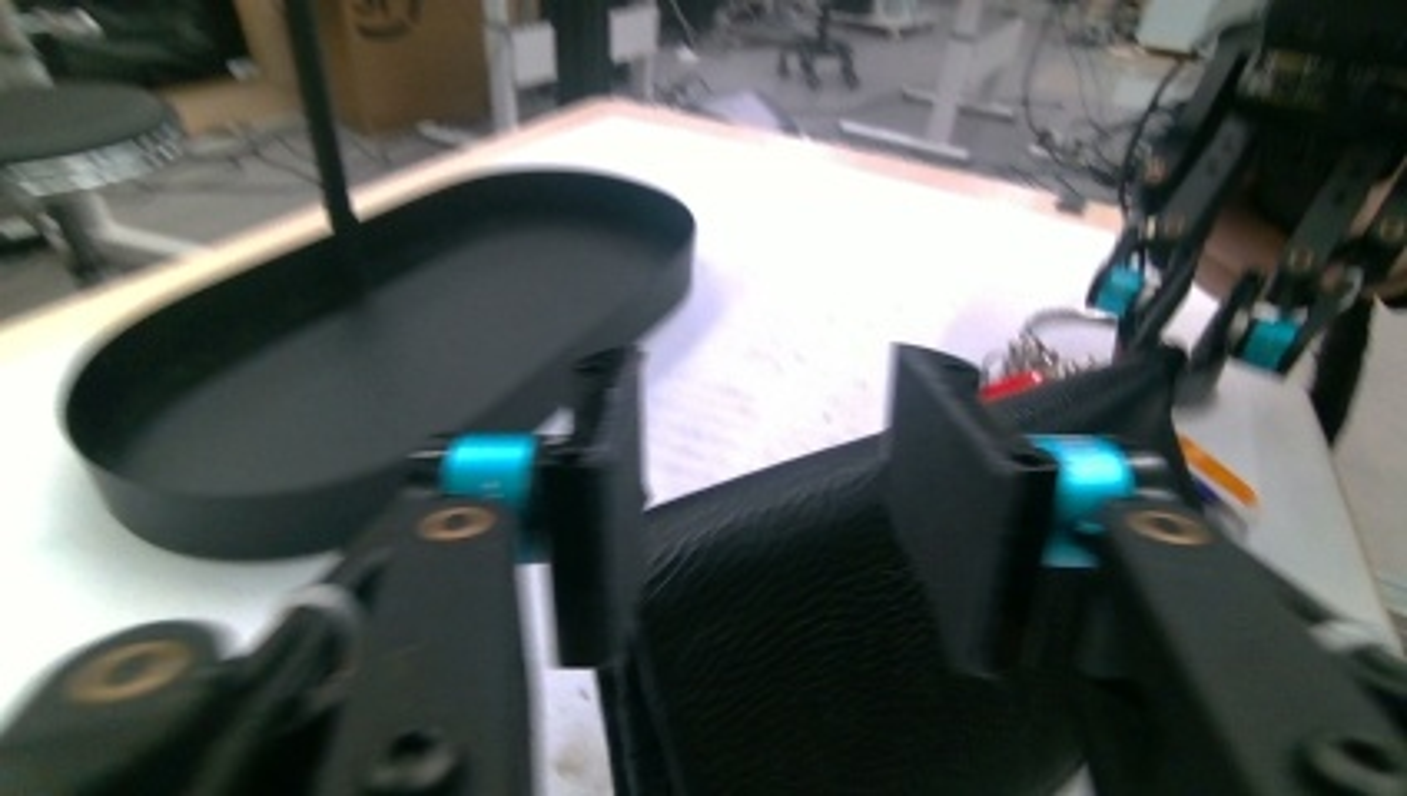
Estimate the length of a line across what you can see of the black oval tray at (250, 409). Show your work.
Actual span ≈ 28.5 cm
Edge pixels: (104, 499), (686, 208)
Span in pixels = √((686 − 104)² + (499 − 208)²) = 651 px
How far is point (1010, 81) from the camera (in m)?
3.281
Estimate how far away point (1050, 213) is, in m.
0.557
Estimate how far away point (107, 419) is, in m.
0.260
